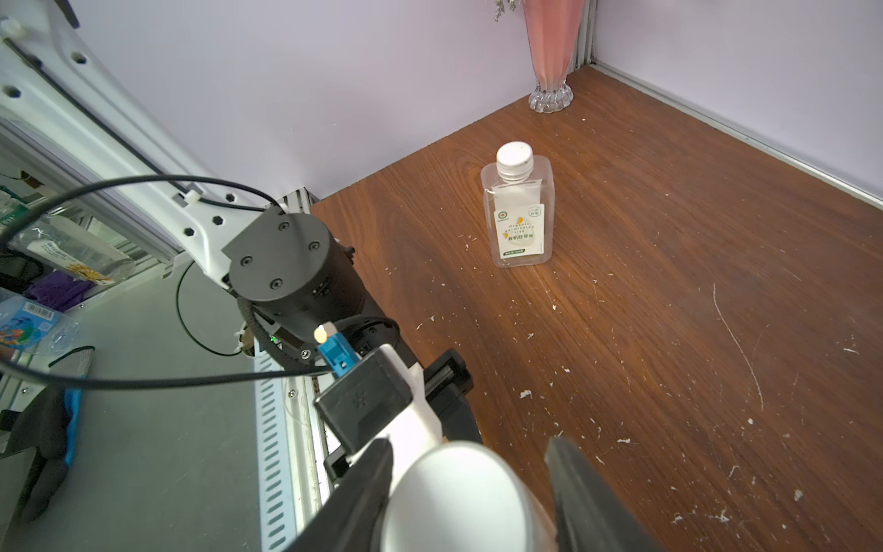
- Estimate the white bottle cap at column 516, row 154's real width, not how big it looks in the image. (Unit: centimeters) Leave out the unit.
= 3.9
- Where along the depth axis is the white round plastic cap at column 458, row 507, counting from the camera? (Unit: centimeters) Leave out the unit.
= 7.4
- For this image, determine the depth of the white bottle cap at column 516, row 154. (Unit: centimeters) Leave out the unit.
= 33.4
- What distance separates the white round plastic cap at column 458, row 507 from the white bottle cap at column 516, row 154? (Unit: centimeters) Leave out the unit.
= 32.1
